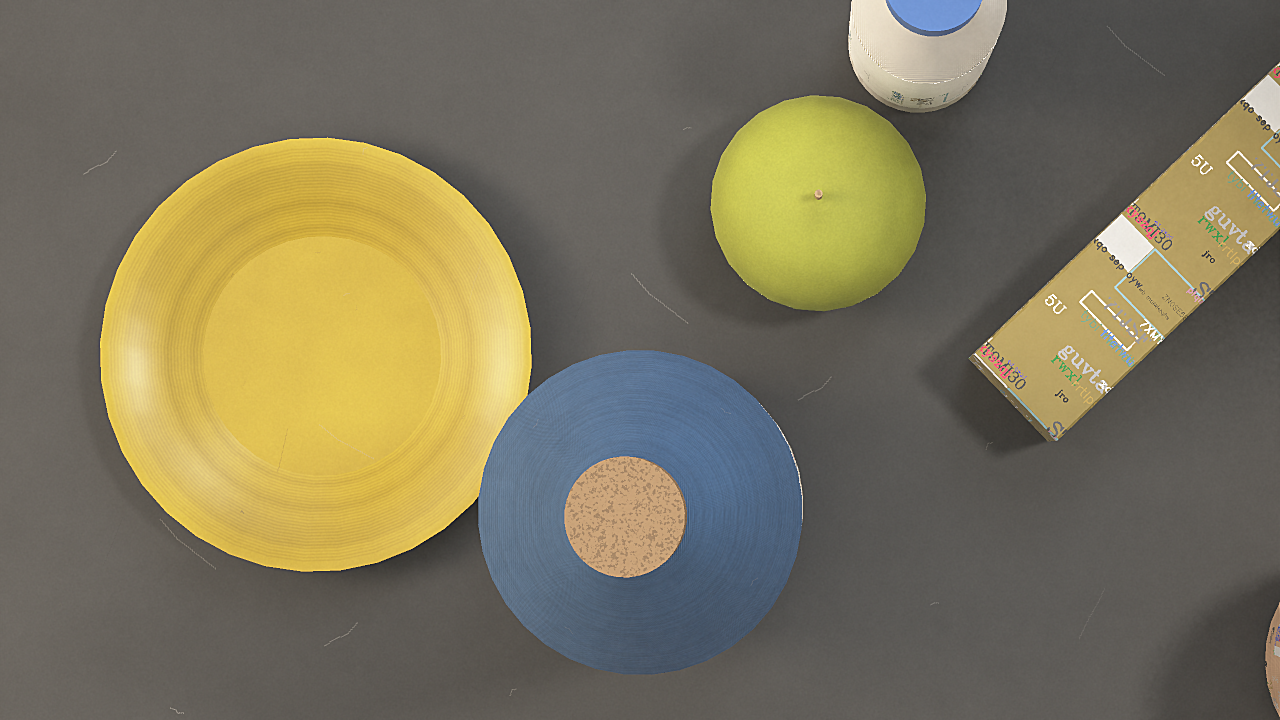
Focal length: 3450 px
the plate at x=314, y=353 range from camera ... 116.9 centimetres.
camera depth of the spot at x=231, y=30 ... 117.7 centimetres.
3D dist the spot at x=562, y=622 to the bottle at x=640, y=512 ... 7.3 centimetres.
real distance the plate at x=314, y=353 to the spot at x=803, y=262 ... 17.7 centimetres.
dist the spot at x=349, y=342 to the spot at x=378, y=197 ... 5.1 centimetres.
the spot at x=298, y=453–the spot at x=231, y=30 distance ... 14.7 centimetres.
